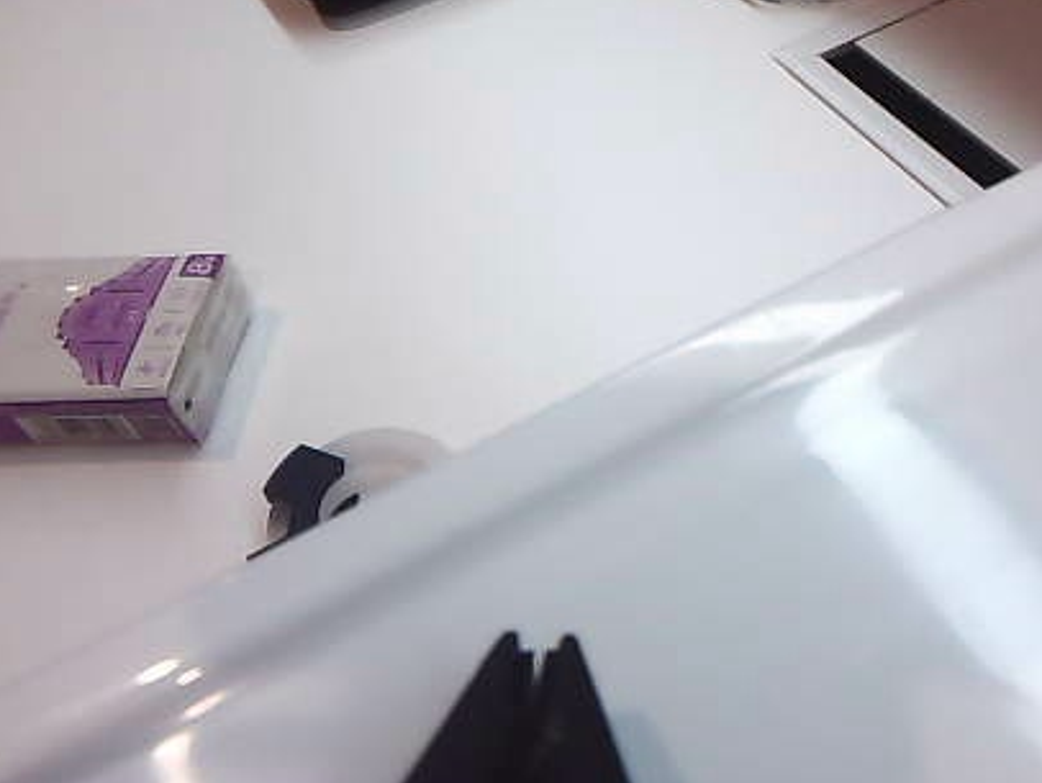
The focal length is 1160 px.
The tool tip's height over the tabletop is 18 centimeters.
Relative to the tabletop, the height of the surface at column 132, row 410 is 2 centimeters.
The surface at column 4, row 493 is 0 centimeters above the tabletop.
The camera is 27 centimeters above the tabletop.
